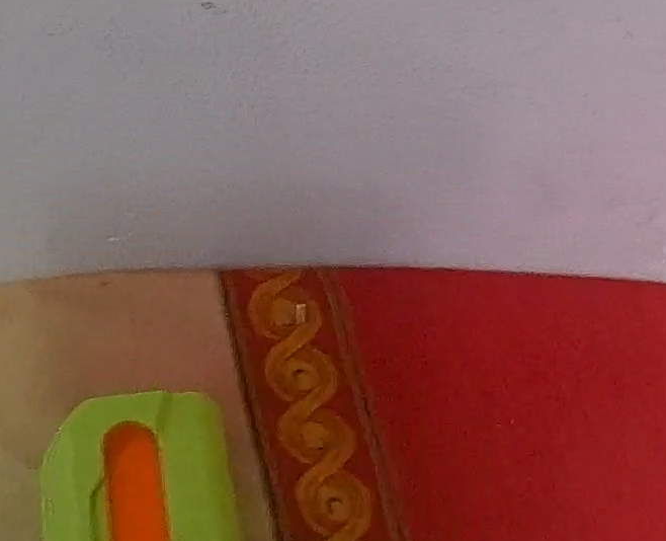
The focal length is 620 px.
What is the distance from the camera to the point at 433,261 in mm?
183

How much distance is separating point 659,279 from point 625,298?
0.024 m

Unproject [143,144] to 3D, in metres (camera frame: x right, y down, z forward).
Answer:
(-0.040, -0.029, 0.133)

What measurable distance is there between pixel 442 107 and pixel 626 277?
0.106m

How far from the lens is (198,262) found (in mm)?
165

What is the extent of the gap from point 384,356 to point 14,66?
111 millimetres

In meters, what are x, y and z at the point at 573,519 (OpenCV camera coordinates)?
(0.066, 0.059, 0.146)

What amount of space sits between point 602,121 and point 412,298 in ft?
0.244

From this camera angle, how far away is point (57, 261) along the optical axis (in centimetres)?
15.3

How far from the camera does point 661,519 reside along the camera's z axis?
152mm

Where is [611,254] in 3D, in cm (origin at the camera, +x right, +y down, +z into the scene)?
(9.4, -1.0, 19.5)

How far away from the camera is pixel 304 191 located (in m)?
0.155

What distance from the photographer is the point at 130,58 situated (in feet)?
0.382

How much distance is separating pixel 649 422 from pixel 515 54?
0.111 metres

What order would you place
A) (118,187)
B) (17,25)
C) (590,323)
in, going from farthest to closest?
(590,323)
(118,187)
(17,25)

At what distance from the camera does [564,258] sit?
0.630ft

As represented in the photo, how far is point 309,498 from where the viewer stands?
0.134 metres

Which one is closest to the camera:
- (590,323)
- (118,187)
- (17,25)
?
(17,25)

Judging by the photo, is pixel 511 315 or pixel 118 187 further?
pixel 511 315

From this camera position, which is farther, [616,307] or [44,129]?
[616,307]

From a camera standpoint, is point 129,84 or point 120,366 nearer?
point 129,84

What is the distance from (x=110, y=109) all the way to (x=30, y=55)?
0.021 meters

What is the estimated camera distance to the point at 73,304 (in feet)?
0.499
